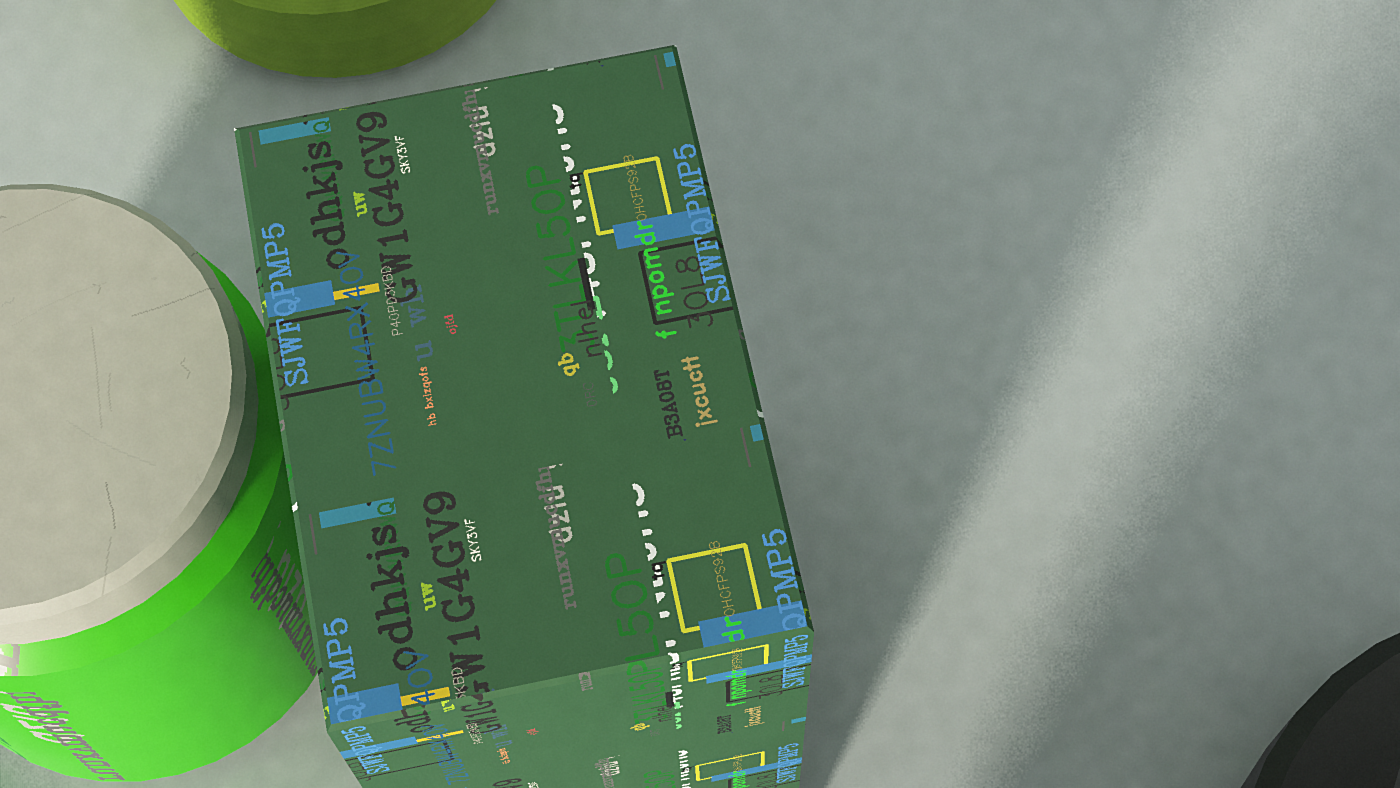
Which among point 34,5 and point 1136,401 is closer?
point 1136,401

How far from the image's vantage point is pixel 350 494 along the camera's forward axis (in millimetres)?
341

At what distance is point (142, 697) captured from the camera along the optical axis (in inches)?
16.92

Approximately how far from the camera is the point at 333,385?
34.7 cm

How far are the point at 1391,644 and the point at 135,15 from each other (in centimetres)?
30.4

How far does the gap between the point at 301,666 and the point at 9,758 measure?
6.5cm

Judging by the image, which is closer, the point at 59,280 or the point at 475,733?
the point at 475,733

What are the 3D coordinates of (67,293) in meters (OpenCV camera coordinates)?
(-0.107, -0.017, 0.409)

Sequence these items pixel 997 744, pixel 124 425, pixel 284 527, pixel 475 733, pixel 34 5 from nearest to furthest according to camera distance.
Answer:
1. pixel 475 733
2. pixel 124 425
3. pixel 284 527
4. pixel 997 744
5. pixel 34 5

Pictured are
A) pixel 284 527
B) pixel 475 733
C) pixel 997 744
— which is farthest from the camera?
pixel 997 744

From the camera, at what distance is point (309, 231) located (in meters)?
0.357

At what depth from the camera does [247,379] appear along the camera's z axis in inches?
15.99

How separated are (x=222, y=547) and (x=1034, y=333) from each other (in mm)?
189

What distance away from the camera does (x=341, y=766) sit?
484 millimetres

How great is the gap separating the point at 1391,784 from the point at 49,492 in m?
0.244

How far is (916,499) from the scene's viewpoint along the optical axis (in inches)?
19.80

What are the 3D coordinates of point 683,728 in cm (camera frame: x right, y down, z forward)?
(-0.2, 5.1, 36.7)

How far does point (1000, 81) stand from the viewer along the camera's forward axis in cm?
53.9

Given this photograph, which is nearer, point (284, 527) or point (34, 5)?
point (284, 527)

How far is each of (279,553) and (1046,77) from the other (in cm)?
21.1

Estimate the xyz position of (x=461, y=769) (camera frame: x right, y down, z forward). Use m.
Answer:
(-0.036, 0.056, 0.362)

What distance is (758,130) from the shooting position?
21.09 inches

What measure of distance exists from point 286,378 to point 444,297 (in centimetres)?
2.5
